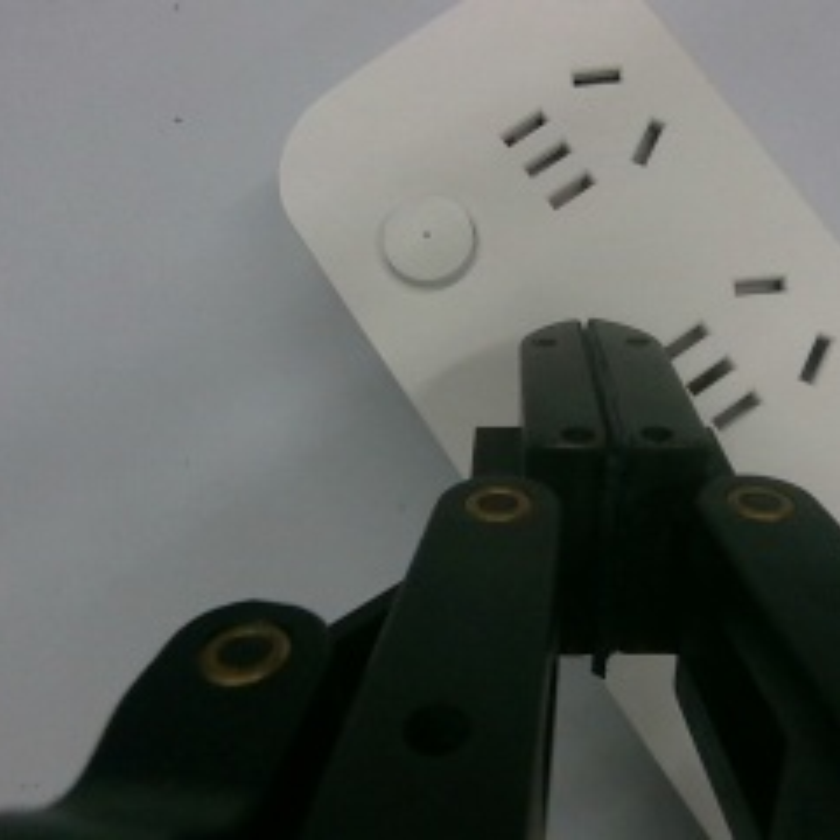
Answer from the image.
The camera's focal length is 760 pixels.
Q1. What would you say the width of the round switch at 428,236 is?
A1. Edge to edge, the round switch at 428,236 spans 14 mm.

